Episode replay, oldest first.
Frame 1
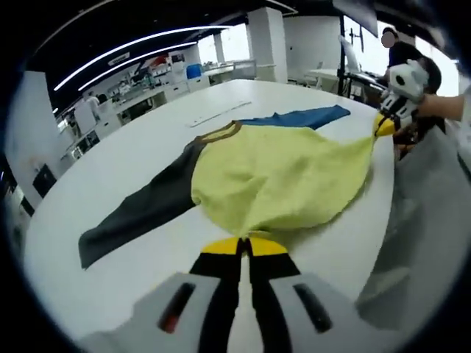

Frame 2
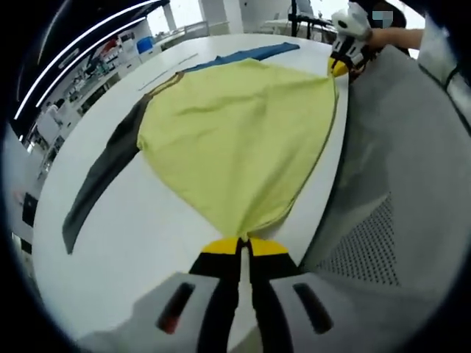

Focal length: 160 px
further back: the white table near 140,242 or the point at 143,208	the point at 143,208
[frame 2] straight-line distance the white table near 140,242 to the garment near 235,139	18.0 centimetres
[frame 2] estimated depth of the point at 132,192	18.3 centimetres
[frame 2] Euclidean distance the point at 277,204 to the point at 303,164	5.9 centimetres
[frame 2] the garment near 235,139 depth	19.7 centimetres
